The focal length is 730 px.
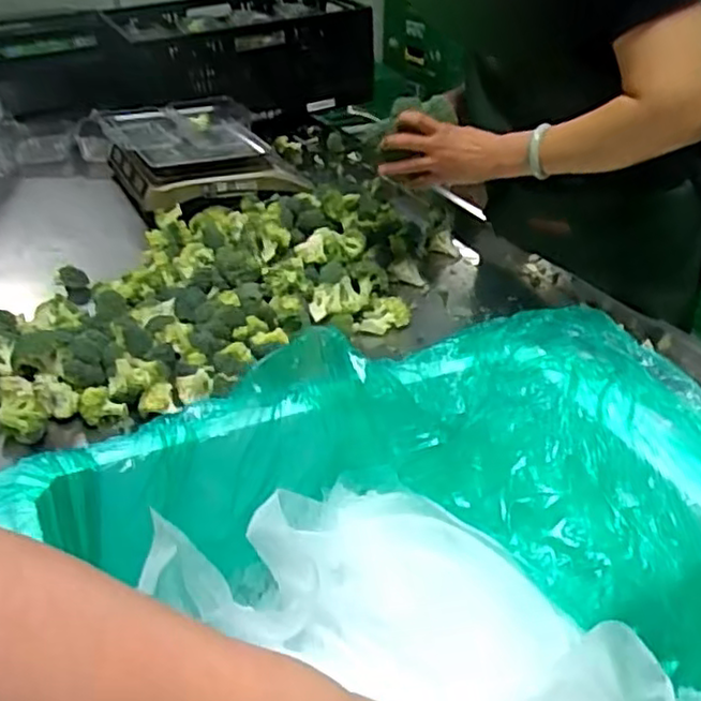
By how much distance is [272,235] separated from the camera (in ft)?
3.66

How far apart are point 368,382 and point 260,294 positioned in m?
0.60

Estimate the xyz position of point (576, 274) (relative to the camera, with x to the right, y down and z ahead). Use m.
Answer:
(0.358, -0.120, 1.167)

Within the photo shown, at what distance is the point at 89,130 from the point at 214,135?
0.26 metres

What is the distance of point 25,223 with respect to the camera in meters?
1.35

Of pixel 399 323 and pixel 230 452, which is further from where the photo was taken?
pixel 399 323

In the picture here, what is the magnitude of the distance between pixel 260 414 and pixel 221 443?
3.3cm

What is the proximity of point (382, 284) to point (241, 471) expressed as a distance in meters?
0.70

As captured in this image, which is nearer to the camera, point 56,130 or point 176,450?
point 176,450

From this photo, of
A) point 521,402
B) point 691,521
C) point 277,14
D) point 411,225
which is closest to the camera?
point 691,521

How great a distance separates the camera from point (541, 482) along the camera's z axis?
47.9cm

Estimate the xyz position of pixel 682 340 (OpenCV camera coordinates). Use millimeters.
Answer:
(475, -15, 1052)

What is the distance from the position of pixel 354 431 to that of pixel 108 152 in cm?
112.5

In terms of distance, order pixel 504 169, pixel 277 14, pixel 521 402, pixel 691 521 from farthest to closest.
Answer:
pixel 277 14 → pixel 504 169 → pixel 521 402 → pixel 691 521

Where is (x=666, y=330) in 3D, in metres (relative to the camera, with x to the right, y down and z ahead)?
(0.460, -0.029, 1.071)

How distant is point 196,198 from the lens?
4.141 ft

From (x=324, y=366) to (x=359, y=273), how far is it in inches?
25.47

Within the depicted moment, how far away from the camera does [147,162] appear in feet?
4.23

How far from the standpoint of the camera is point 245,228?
3.831ft

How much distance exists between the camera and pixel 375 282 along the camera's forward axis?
114.6cm

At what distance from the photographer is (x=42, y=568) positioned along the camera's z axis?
0.24m

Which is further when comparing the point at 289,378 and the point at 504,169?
the point at 504,169

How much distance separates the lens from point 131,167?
1.30 m
